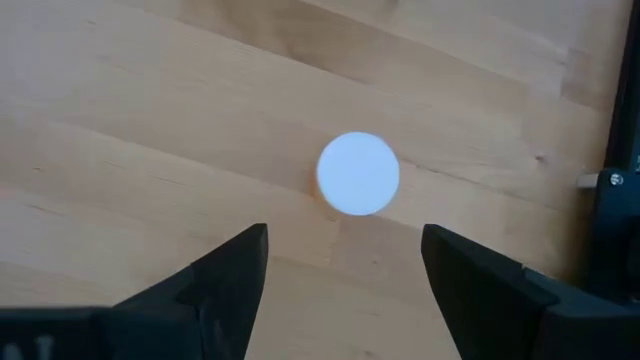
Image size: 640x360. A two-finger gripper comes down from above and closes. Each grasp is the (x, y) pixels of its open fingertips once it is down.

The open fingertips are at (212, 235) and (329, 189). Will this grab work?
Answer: No

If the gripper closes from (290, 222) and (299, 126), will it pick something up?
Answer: No

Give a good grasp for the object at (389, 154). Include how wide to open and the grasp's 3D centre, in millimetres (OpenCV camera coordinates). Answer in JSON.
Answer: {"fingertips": [[329, 126], [363, 228]], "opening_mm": 66, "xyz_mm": [18, 0, 202]}

